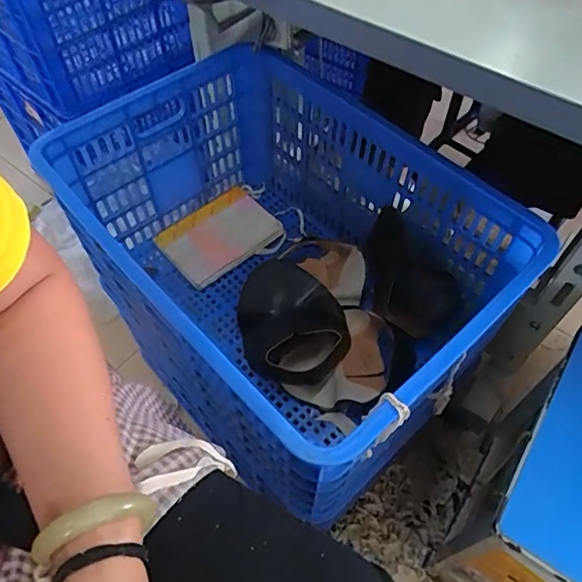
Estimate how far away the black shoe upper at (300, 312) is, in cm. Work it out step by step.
Opposite edges: (289, 259), (289, 385)
Actual size ≈ 20.6 cm
Size in the image = 385 − 259 = 126 px
Focal length ≈ 500 px
Distance from the camera = focal length × actual size ÷ size in the image = 500 × 20.6 ÷ 126 = 81.7 cm
